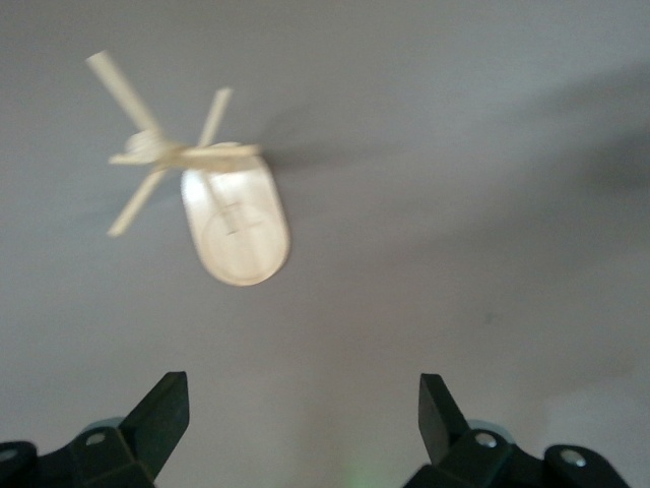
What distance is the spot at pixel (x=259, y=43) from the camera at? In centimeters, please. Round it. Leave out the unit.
57

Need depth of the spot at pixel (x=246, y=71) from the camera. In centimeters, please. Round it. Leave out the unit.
58

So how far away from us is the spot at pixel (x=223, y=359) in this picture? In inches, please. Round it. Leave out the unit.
25

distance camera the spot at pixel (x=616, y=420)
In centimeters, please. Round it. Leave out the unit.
71

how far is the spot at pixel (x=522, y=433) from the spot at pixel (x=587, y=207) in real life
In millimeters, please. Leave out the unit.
412

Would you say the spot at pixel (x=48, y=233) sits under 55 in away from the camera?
Yes

